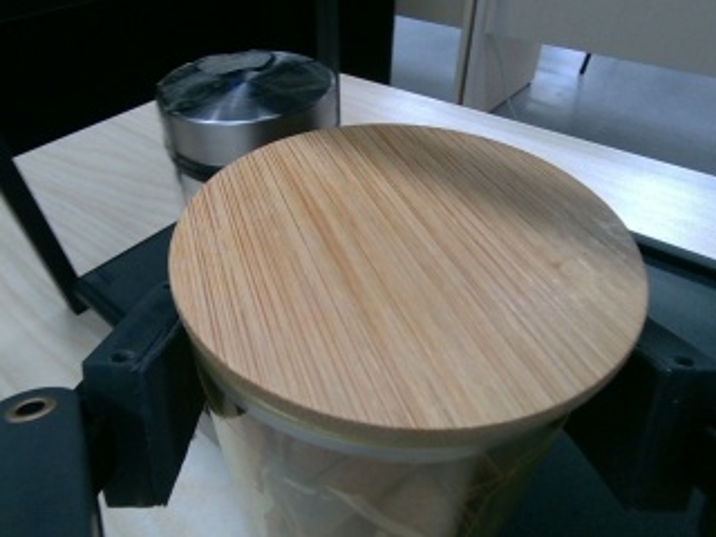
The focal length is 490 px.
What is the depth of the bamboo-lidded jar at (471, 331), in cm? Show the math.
Real size ≈ 5.7 cm
Edge pixels: (189, 331), (641, 331)
Size in the image = 641 - 189 = 452 px
Distance from the camera = focal length * real size / size in the image = 490 * 5.7 / 452 = 6.2 cm
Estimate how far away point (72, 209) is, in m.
0.31
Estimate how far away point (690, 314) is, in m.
0.21
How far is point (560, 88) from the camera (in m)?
2.06
